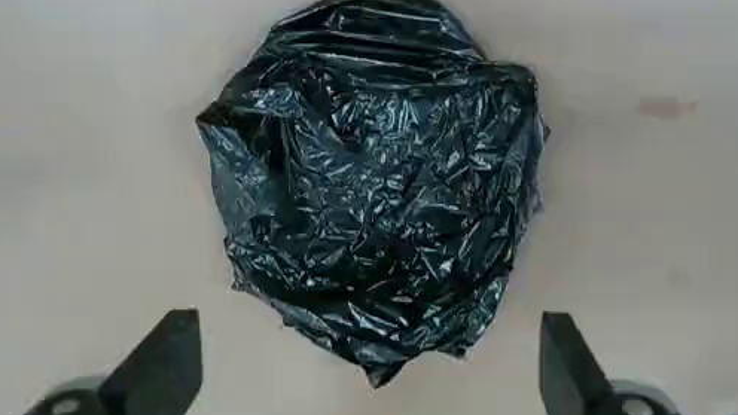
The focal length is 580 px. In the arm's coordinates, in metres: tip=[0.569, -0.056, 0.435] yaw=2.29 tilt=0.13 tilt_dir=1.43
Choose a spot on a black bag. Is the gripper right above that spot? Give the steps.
Black bag: pixel (374, 148)
Going straight down, the gripper lands at: (366, 91)
Offset right in the picture ≈ 0.007 m
Offset up in the picture ≈ -0.060 m
Picture right, in the arm's axes = (cos(yaw), sin(yaw)) = (cos(2.29), sin(2.29)) = (-0.659, 0.752)
Picture up, in the arm's axes = (-sin(yaw), cos(yaw)) = (-0.752, -0.659)
Move = offset right × picture right + offset up × picture up = 0.007 × (-0.659, 0.752) + (-0.060) × (-0.752, -0.659) = (0.041, 0.045) m
Goal = tip + move = (0.569, -0.056) + (0.041, 0.045) = (0.610, -0.011) m
Distance to move = √(0.041² + 0.045²) = 0.061 m
Lined up (within 0.02 m)? 0.061 ≥ 0.02, so no
